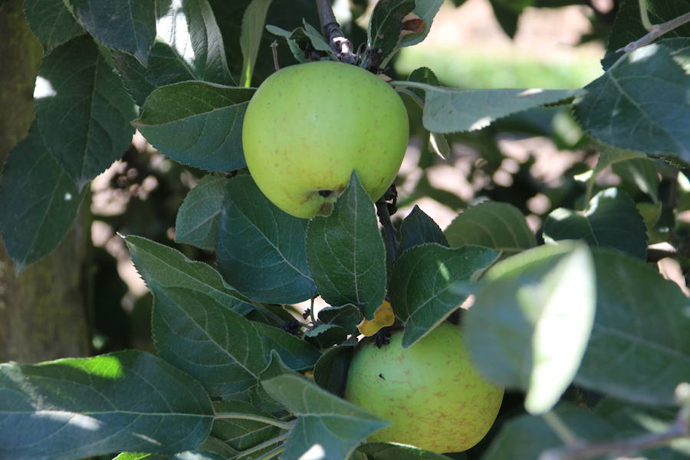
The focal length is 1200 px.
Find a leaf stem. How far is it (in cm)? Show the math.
Pixel: (256, 419)
Endpoints: (215, 414), (294, 424)
Size in the image = √((294 - 215)² + (424 - 414)²) = 80 px
Physical size ≈ 3.6 cm
Distance = focal length · physical size / size in the image = 1200 · 3.6 / 80 = 54.0 cm
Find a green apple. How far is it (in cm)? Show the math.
Pixel: (322, 134)
Endpoints: (245, 157), (405, 110)
Size in the image = √((405 - 245)² + (157 - 110)²) = 167 px
Physical size ≈ 7.2 cm
Distance = focal length · physical size / size in the image = 1200 · 7.2 / 167 = 51.7 cm
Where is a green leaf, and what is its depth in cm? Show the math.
Pixel: (477, 104)
Endpoints: (395, 86), (579, 92)
Size in the image = √((579 - 395)² + (92 - 86)²) = 184 px
Physical size ≈ 8.0 cm
Distance = focal length · physical size / size in the image = 1200 · 8.0 / 184 = 52.2 cm
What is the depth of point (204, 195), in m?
0.622
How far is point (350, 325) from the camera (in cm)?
55.1
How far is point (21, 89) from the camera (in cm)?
79.2
